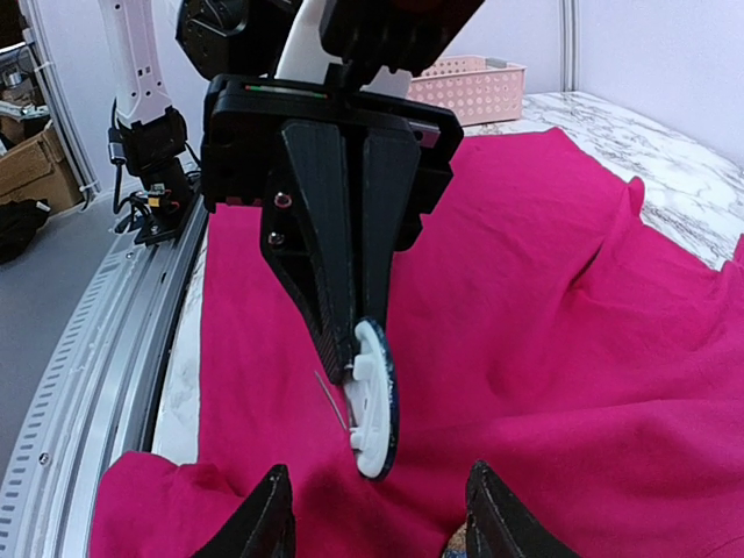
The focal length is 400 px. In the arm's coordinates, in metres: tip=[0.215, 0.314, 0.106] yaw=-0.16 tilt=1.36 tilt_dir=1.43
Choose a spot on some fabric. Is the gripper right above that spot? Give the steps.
Fabric: pixel (566, 345)
Where the gripper would land: (378, 481)
Gap right in the picture ≈ 0.104 m
Gap up in the picture ≈ 0.102 m
Picture right, in the arm's axes = (cos(yaw), sin(yaw)) = (cos(-0.16), sin(-0.16)) = (0.987, -0.159)
Picture up, in the arm's axes = (-sin(yaw), cos(yaw)) = (0.159, 0.987)
Move = gap right · picture right + gap up · picture up = 0.104 · (0.987, -0.159) + 0.102 · (0.159, 0.987) = (0.119, 0.084) m
Target = tip + move = (0.215, 0.314) + (0.119, 0.084) = (0.334, 0.398) m
Length of the move = √(0.119² + 0.084²) = 0.146 m
Lined up (within 0.02 m)? 0.146 ≥ 0.02, so no
